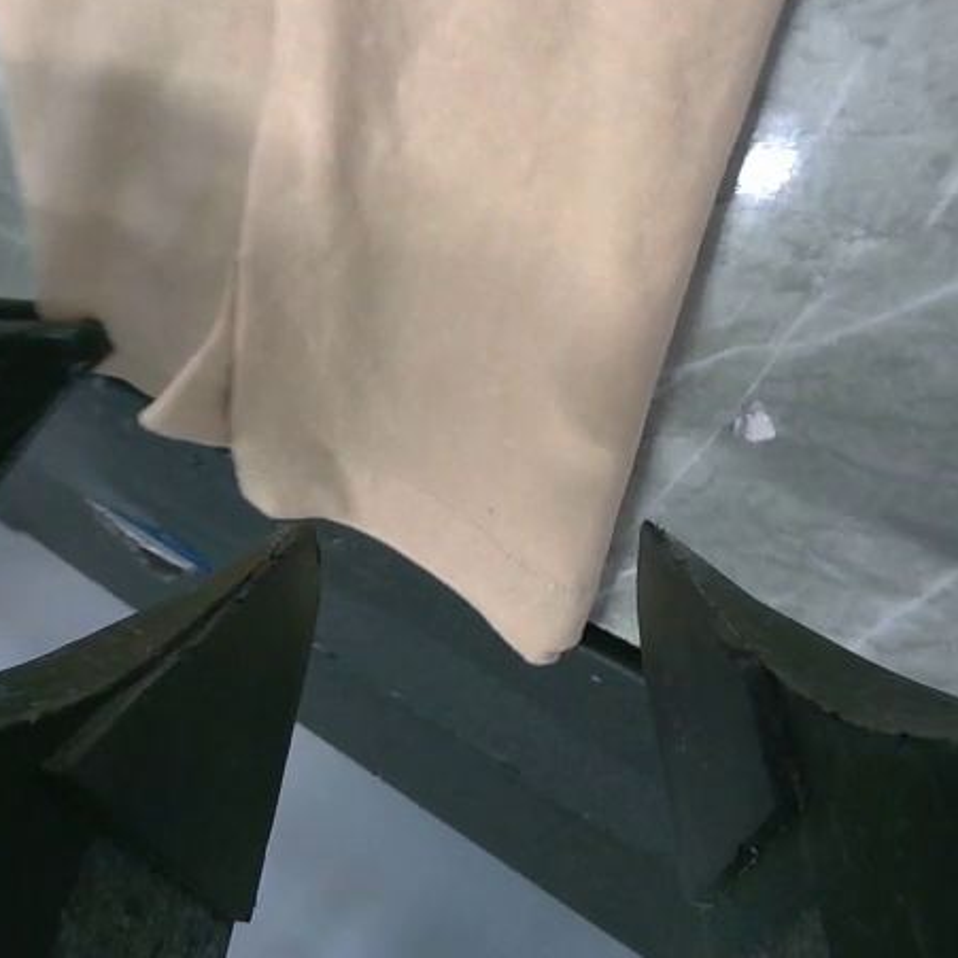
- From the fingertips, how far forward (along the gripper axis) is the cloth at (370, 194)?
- 0.09 meters ahead.
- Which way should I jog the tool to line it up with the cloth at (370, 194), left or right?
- Left, no doubt.
